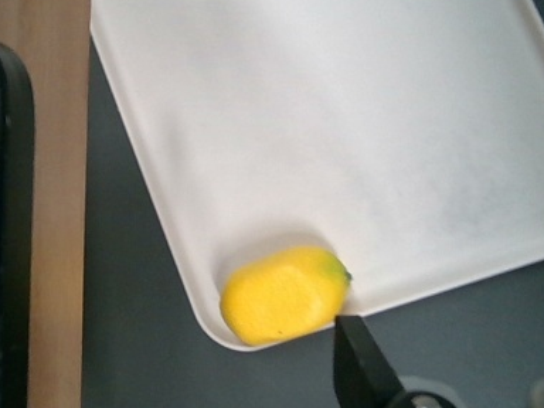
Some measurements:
the lemon longest visible dimension - 8 centimeters
the lemon width estimate - 5 centimeters
depth to the lemon - 32 centimeters
